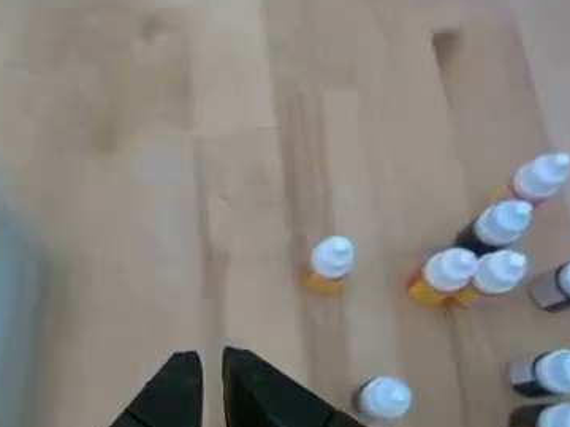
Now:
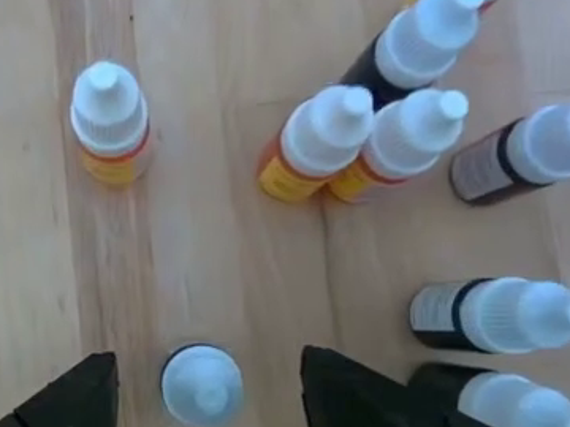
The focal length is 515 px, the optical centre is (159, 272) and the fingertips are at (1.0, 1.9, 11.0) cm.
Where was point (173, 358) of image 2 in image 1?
[363, 389]
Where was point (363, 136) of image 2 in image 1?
[470, 272]
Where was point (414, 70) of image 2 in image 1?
[497, 238]
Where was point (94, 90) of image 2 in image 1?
[335, 249]
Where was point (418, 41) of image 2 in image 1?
[498, 226]
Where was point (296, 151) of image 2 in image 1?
[432, 279]
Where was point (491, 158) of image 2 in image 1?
[551, 285]
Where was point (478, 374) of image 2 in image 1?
[548, 406]
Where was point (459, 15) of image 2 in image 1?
[518, 215]
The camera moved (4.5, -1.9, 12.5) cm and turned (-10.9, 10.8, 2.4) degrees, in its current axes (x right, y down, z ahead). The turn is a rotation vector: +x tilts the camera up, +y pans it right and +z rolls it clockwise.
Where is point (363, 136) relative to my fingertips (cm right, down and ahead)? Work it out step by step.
Same point in image 1: (470, 272)
Lens distortion: small
Corrected for the turn = (470, 272) rotated by (10.9, -10.8, -2.4) degrees = (352, 167)
Parallax in y = 167 - 136 = 31 px
Pixels from centre = 167 - 272 = -105 px
Depth = (focal length · move down - pixels from centre · move ahead) / parallax = (515 · (-1.9) - (-105) · 12.5) / 31 = (-978.5 - (-1312.5)) / 31 = 334 / 31 = 10.8 cm
Right of the camera = (x - centre x) · depth / focal length = (363 - 159) · 10.8 / 515 = 4.3 cm
Down from the camera = (y - centre y) · depth / focal length = (136 - 272) · 10.8 / 515 = -2.9 cm
From the fingertips = (right, down, depth) - fingertips = (4.3, -2.9, 10.8) - (1.0, 1.9, 11.0) = (3.3, -4.8, -0.2) cm
Between the fingers? no
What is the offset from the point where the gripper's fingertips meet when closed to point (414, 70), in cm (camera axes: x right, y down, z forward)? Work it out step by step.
Same point in image 1: (497, 238)
Lens distortion: small
Corrected for the turn = (497, 238) rotated by (10.9, -10.8, -2.4) degrees = (376, 134)
Parallax in y = 134 - 70 = 64 px
Pixels from centre = 134 - 272 = -138 px
Depth = (focal length · move down - pixels from centre · move ahead) / parallax = (515 · (-1.9) - (-138) · 12.5) / 64 = (-978.5 - (-1725)) / 64 = 746.5 / 64 = 11.7 cm
Right of the camera = (x - centre x) · depth / focal length = (414 - 159) · 11.7 / 515 = 5.8 cm
Down from the camera = (y - centre y) · depth / focal length = (70 - 272) · 11.7 / 515 = -4.6 cm
From the fingertips = (right, down, depth) - fingertips = (5.8, -4.6, 11.7) - (1.0, 1.9, 11.0) = (4.8, -6.5, 0.7) cm
Between the fingers? no
